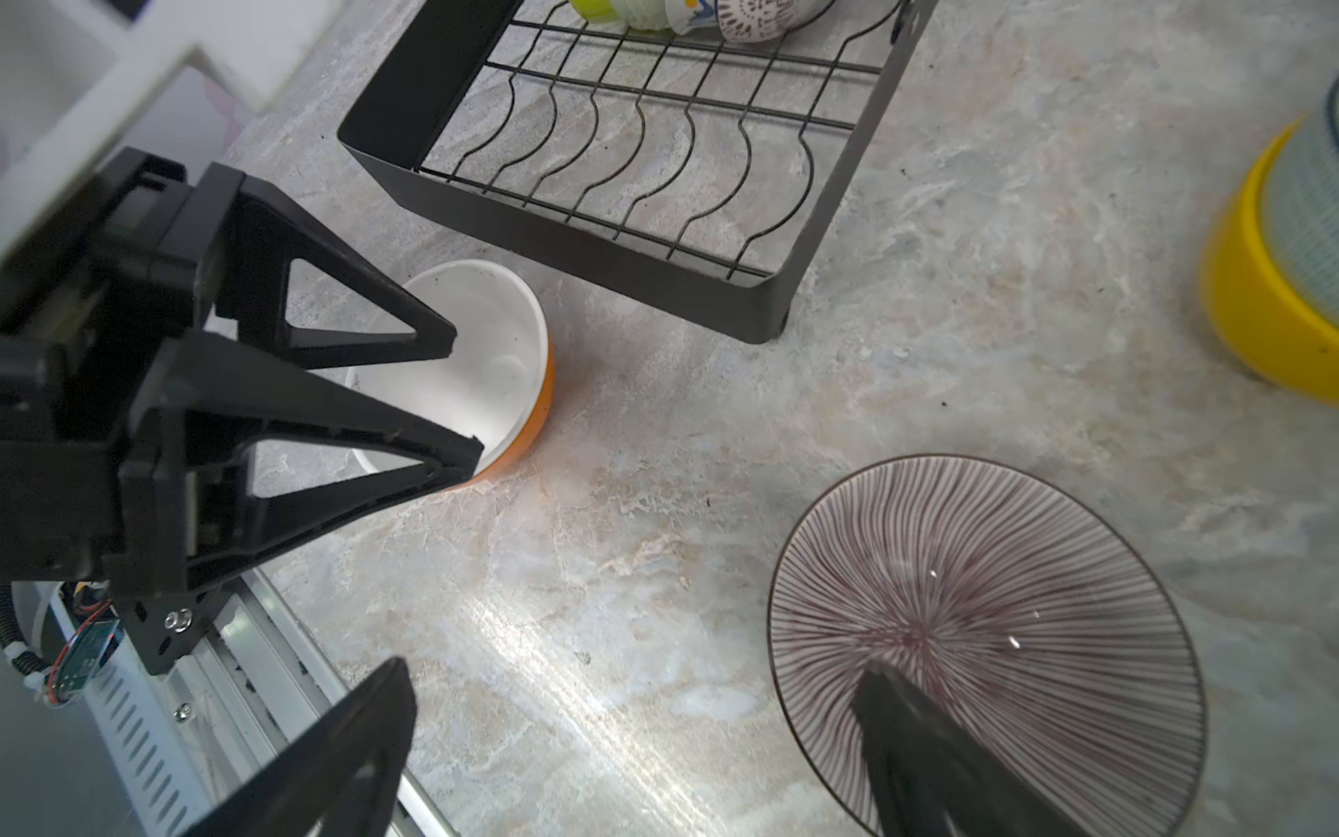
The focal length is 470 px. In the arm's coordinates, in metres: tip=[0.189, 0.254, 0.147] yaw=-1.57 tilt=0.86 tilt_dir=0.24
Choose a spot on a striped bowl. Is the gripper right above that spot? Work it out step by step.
Striped bowl: at (985, 638)
Going straight down, the gripper lands at: (719, 643)
Offset right in the picture ~ 0.107 m
Offset up in the picture ~ 0.005 m
Picture right, in the arm's axes = (cos(yaw), sin(yaw)) = (cos(-1.57), sin(-1.57)) = (0.001, -1.000)
Picture up, in the arm's axes = (-sin(yaw), cos(yaw)) = (1.000, 0.001)
Move = offset right * picture right + offset up * picture up = 0.107 * (0.001, -1.000) + 0.005 * (1.000, 0.001) = (0.005, -0.107) m
Goal = tip + move = (0.189, 0.254) + (0.005, -0.107) = (0.194, 0.147) m
Distance to move = sqrt(0.005**2 + (-0.107)**2) = 0.107 m
Lined up (within 0.02 m)? 0.107 >= 0.02, so no
